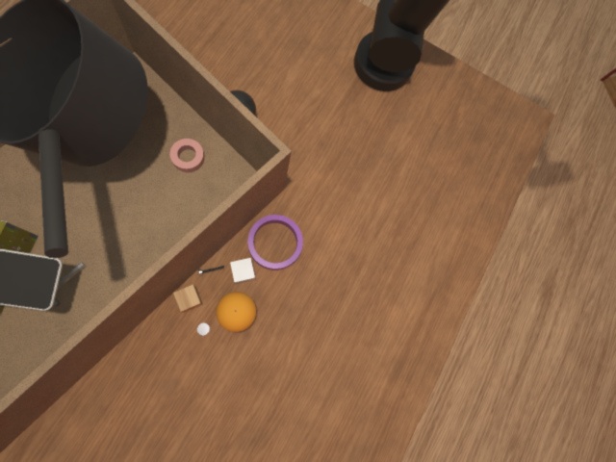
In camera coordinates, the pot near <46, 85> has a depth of 25.6 inches.
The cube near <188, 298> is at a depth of 25.9 inches.
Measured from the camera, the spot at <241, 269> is 26.7 inches away.
